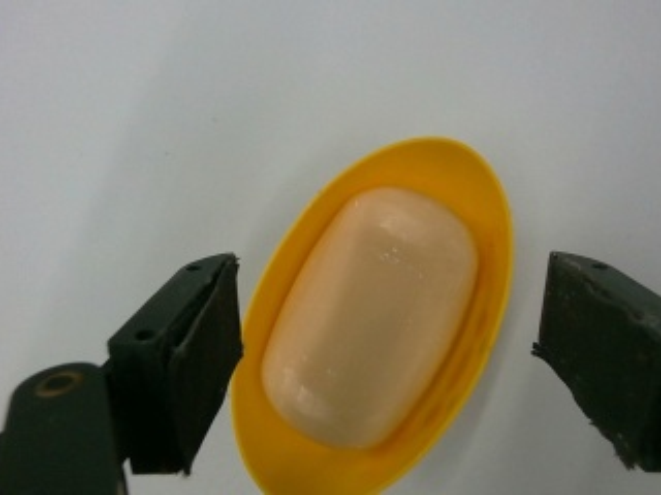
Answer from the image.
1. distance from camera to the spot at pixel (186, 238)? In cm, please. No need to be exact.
23 cm
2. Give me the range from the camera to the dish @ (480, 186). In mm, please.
155 mm
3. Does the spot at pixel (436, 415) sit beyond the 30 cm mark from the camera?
no
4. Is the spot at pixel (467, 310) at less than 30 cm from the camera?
yes
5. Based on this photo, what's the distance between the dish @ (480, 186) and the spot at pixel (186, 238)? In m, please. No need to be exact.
0.15 m
